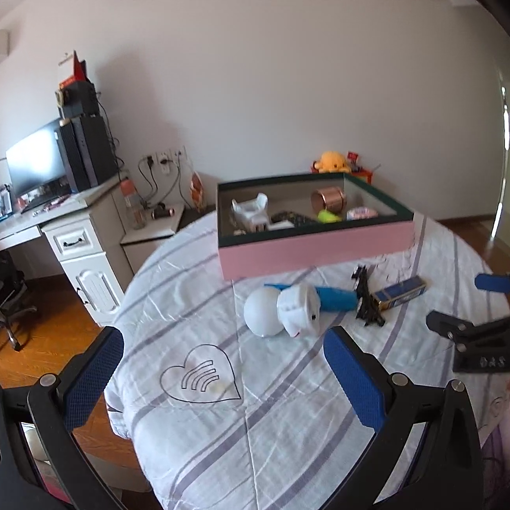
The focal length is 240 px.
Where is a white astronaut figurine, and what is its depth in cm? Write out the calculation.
Location: (271, 310)
Edges: (243, 315), (320, 308)
Size in pixels = sqrt((320 - 243)^2 + (315 - 308)^2) = 77 px
Real size ≈ 6.8 cm
Distance = focal length * real size / size in pixels = 240 * 6.8 / 77 = 21.2 cm
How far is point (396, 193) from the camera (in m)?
1.400
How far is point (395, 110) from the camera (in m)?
1.079
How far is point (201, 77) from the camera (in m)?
1.048
